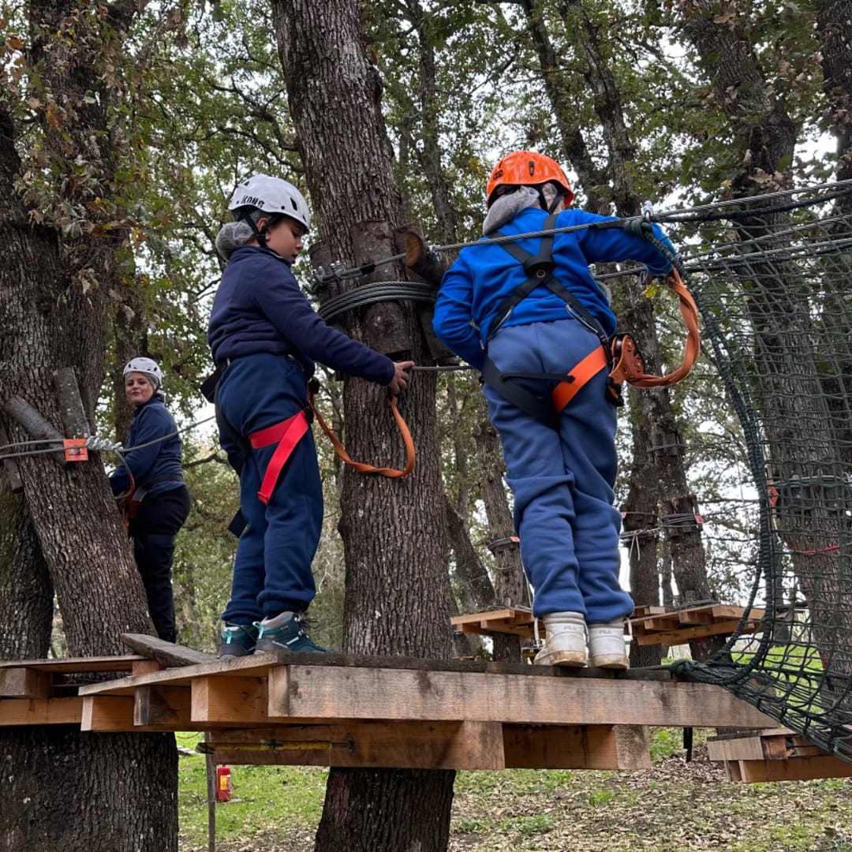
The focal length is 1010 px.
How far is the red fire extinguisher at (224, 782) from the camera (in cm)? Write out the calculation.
Edges: (224, 765), (224, 803)
Actual size ≈ 40.5 cm
Size in pixels = 803 − 765 = 38 px
Distance = focal length × actual size ÷ size in pixels = 1010 × 40.5 ÷ 38 = 1076.4 cm
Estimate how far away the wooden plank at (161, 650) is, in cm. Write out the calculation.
Edges: (122, 633), (211, 662)
Actual size ≈ 32.7 cm
Size in pixels = √((211 − 122)² + (662 − 633)²) = 94 px
Distance = focal length × actual size ÷ size in pixels = 1010 × 32.7 ÷ 94 = 351.4 cm
